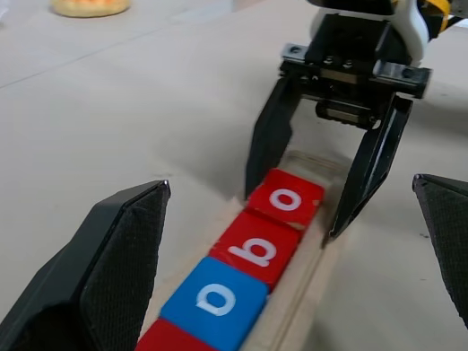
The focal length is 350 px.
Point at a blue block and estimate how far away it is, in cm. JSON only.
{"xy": [217, 305], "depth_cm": 13.2}
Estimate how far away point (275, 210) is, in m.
0.170
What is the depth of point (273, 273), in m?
0.146
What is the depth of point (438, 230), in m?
0.089
